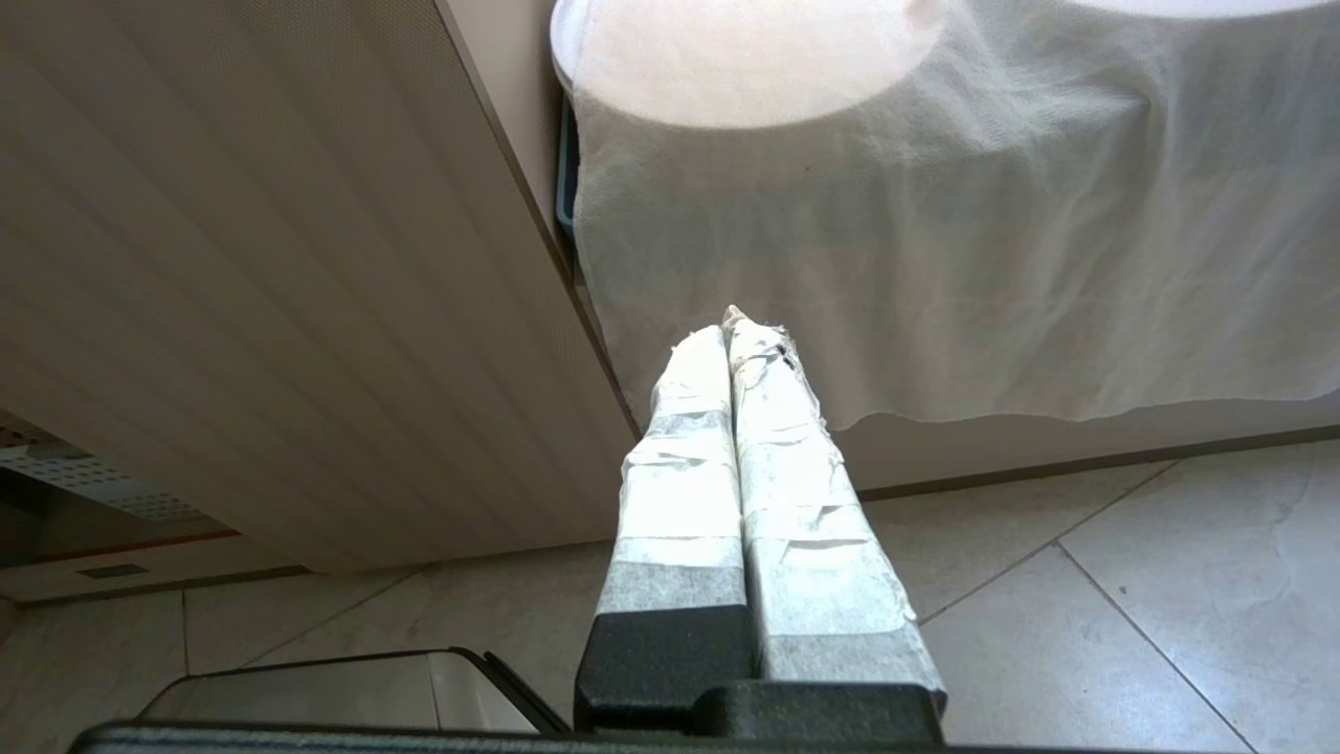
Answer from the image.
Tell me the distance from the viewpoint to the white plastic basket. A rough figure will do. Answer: Around 0.63 metres.
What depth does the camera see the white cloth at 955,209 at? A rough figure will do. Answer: Around 0.37 metres.
